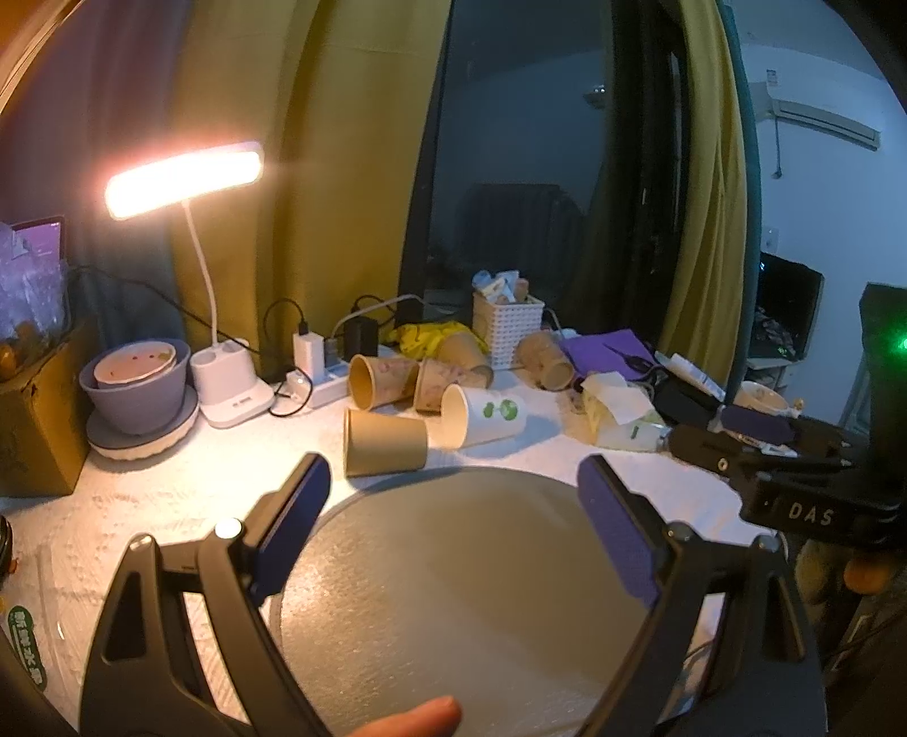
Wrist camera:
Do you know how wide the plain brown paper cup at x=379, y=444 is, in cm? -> Approximately 5.7 centimeters
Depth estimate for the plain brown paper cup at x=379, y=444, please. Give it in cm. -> Approximately 31.1 centimeters
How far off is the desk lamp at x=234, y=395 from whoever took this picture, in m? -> Approximately 0.404 meters
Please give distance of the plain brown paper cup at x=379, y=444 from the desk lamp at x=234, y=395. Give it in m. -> Approximately 0.248 meters
